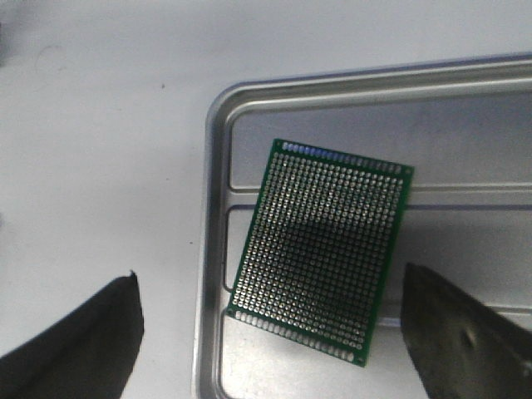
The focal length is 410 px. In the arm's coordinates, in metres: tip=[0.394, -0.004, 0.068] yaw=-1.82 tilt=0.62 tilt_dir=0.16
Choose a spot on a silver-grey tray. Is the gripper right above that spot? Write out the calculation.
Silver-grey tray: at (211, 248)
Going straight down, the gripper lands at: (309, 293)
Gap right in the picture ≈ -0.043 m
Gap up in the picture ≈ 0.020 m
Picture right, in the arm's axes = (cos(yaw), sin(yaw)) = (cos(-1.82), sin(-1.82)) = (-0.247, -0.969)
Picture up, in the arm's axes = (-sin(yaw), cos(yaw)) = (0.969, -0.247)
Move = gap right * picture right + gap up * picture up = -0.043 * (-0.247, -0.969) + 0.020 * (0.969, -0.247) = (0.030, 0.037) m
Target = tip + move = (0.394, -0.004) + (0.030, 0.037) = (0.424, 0.033) m
Length of the move = sqrt(0.030^2 + 0.037^2) = 0.048 m
Lined up (within 0.02 m)? 0.048 >= 0.02, so no
